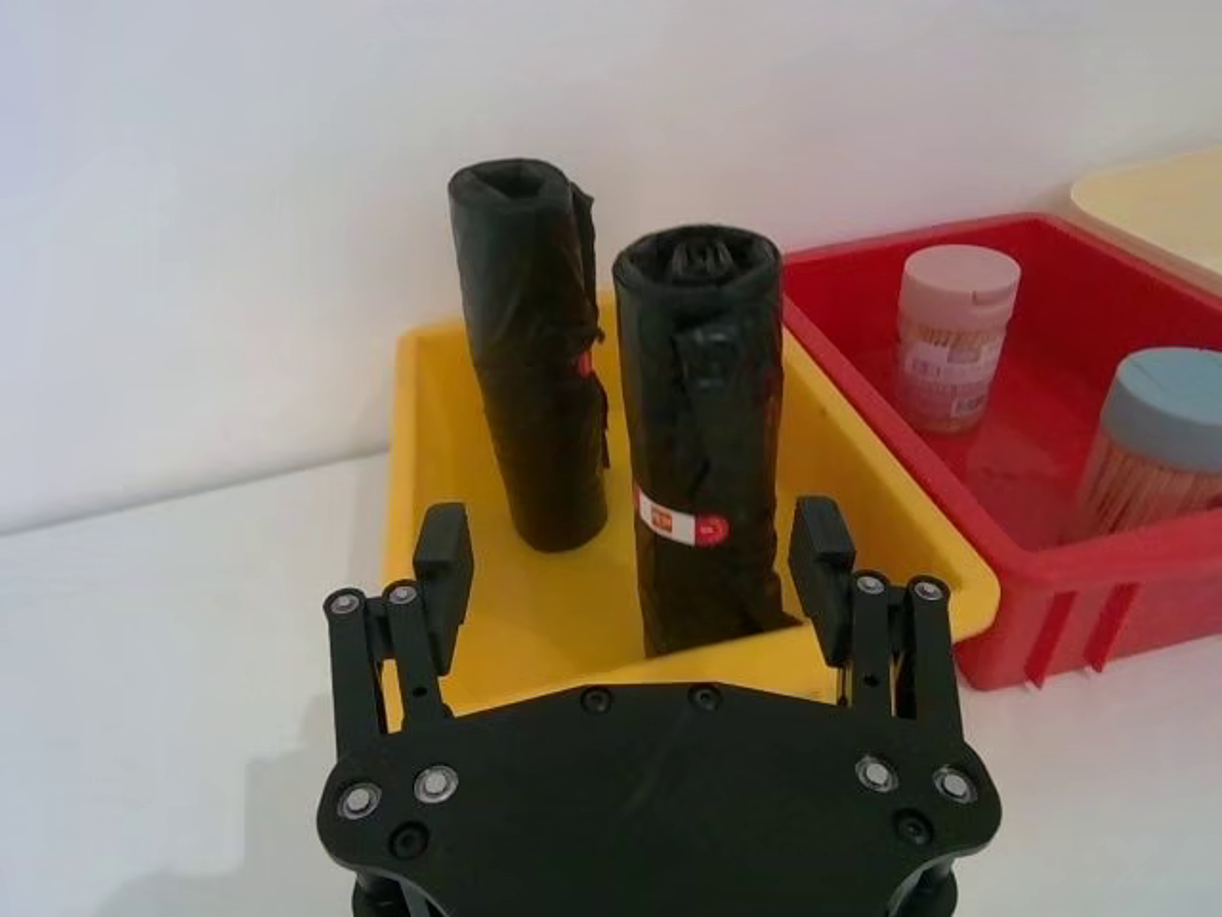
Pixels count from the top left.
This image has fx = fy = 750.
### For a 3 cm opening, is the pink-lidded jar at [959, 335] narrow enough? (Y/N)
N

### Not the pixel distance, the real one: how far is the red bin at [1032, 640] from the stickered roll at [697, 440]? A rough figure will do.
Just about 15 cm.

### What's the camera depth reading for the red bin at [1032, 640]? A rough figure will do.
25 cm from the camera.

### Please tell me the depth of the blue-lidded jar at [1156, 440] as seen from the camera. A rough figure will do.
About 25 cm from the camera.

